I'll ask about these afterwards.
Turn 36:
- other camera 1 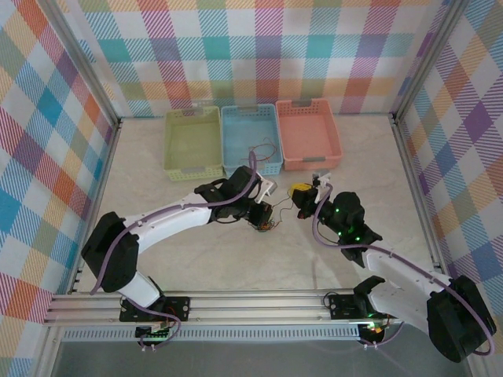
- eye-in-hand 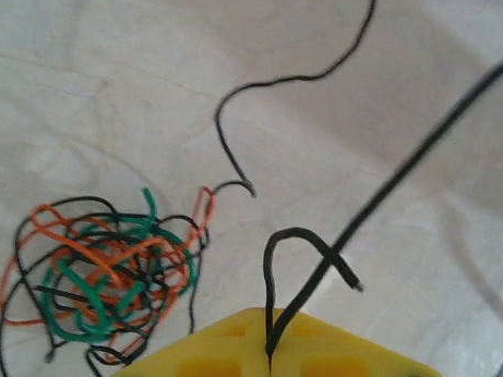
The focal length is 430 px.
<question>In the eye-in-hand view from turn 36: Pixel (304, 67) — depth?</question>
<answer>Looking through the camera, pixel (304, 67) is about 9.4 in away.</answer>
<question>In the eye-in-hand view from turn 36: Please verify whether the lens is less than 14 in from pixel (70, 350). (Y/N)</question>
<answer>Y</answer>
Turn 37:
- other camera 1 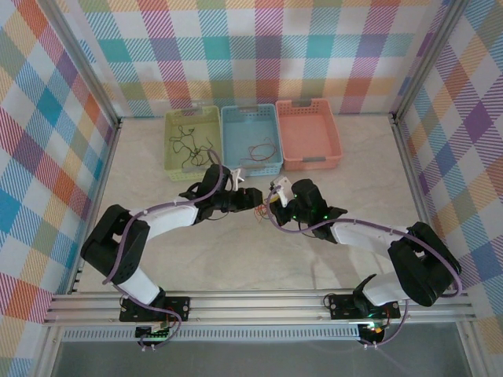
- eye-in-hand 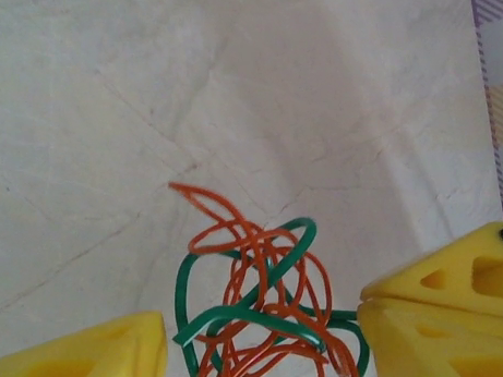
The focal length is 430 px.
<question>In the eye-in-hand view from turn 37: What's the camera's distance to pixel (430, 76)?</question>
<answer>Pixel (430, 76) lies at roughly 15.8 in from the camera.</answer>
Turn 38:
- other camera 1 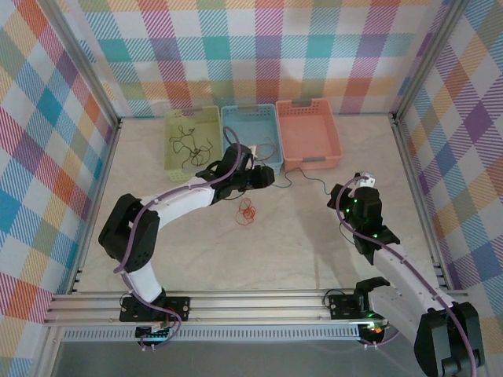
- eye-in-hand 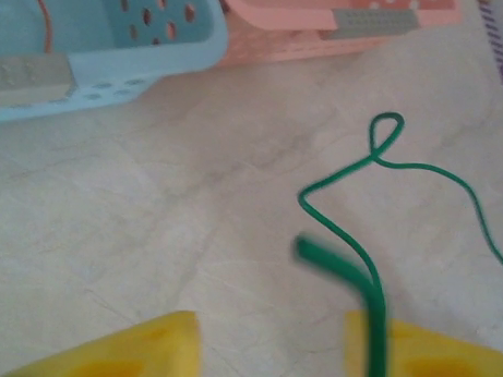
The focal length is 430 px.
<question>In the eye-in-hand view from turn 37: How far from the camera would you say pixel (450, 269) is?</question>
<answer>The distance between the camera and pixel (450, 269) comes out to 4.2 in.</answer>
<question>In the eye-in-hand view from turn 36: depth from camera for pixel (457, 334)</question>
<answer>Relative to the camera, pixel (457, 334) sits at a depth of 10.2 in.</answer>
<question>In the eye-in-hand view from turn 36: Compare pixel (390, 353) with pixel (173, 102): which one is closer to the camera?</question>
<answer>From the camera's viewpoint, the closer of pixel (390, 353) and pixel (173, 102) is pixel (390, 353).</answer>
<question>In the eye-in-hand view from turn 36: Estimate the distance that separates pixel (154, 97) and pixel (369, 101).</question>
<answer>Between pixel (154, 97) and pixel (369, 101), the distance is 5.0 in.</answer>
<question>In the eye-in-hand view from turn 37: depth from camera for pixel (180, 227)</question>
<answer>Looking through the camera, pixel (180, 227) is about 7.5 in away.</answer>
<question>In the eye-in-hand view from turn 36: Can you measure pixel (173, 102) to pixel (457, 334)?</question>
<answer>Taking depth into account, pixel (173, 102) and pixel (457, 334) are 8.5 in apart.</answer>
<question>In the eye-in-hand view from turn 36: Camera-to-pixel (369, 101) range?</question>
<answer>The z-distance from the camera to pixel (369, 101) is 9.9 in.</answer>
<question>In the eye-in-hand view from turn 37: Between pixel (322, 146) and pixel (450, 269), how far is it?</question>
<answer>Pixel (450, 269) and pixel (322, 146) sit about 6.7 in from each other.</answer>
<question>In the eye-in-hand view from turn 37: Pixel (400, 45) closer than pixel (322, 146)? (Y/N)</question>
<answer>N</answer>
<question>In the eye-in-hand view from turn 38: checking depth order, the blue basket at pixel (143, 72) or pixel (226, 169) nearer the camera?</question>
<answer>The blue basket at pixel (143, 72) and pixel (226, 169) differ in depth, and the closer of them is the blue basket at pixel (143, 72).</answer>
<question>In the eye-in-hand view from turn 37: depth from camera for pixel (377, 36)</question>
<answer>The distance between the lens and pixel (377, 36) is 13.0 in.</answer>
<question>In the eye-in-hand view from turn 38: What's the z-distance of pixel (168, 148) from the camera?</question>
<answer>Pixel (168, 148) is at a depth of 9.3 in.</answer>
